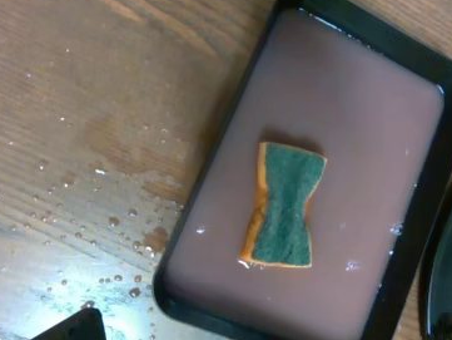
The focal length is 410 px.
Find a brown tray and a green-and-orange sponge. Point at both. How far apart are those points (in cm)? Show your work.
Brown tray: at (435, 87), depth ≈ 37.0 cm
Green-and-orange sponge: at (284, 206), depth ≈ 31.0 cm
Difference across the image ≈ 17.5 cm
Depth difference = 37.0 − 31.0 = 6.0 cm
Straight-line distance = √(difference across the image² + depth difference²) = √(17.5² + 6.0²) = 18.5 cm
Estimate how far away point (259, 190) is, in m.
0.314
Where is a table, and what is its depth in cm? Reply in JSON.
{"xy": [16, 112], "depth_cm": 29.2}
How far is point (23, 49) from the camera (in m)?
0.294
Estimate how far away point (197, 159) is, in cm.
32.2
